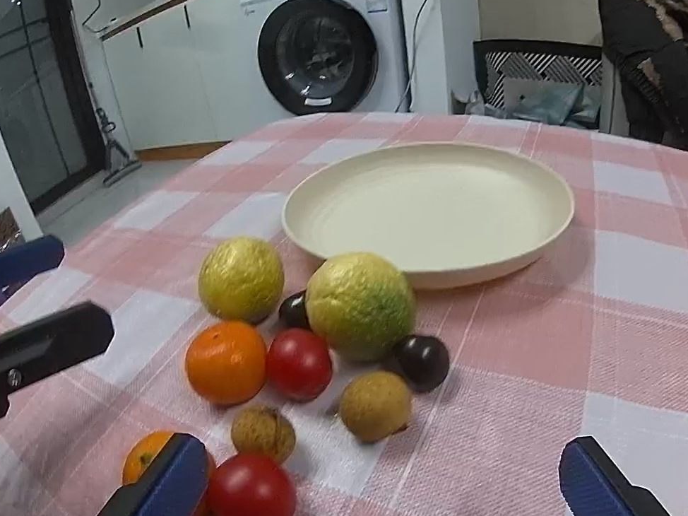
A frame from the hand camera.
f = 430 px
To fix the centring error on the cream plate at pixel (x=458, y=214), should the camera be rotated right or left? right
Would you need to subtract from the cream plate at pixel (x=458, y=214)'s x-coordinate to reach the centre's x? yes
